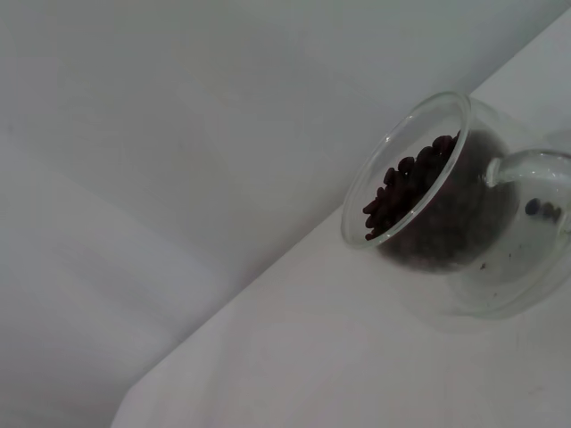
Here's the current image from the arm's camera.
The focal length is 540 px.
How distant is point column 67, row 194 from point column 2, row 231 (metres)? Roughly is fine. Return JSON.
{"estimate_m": 0.10}
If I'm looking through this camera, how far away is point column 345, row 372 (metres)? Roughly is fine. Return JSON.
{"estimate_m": 0.41}
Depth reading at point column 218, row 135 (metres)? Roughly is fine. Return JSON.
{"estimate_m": 0.54}
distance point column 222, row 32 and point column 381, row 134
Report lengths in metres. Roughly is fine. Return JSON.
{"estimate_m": 0.18}
